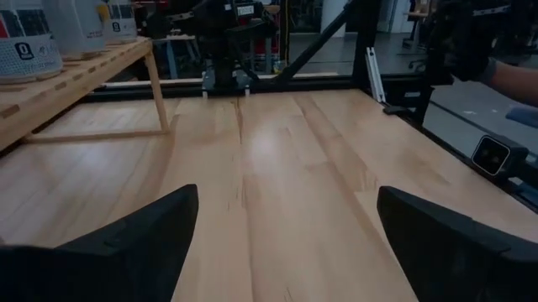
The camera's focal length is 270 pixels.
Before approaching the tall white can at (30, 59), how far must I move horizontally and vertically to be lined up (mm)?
185 millimetres to the left and 53 millimetres up

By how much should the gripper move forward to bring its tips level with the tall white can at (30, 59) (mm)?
110 millimetres

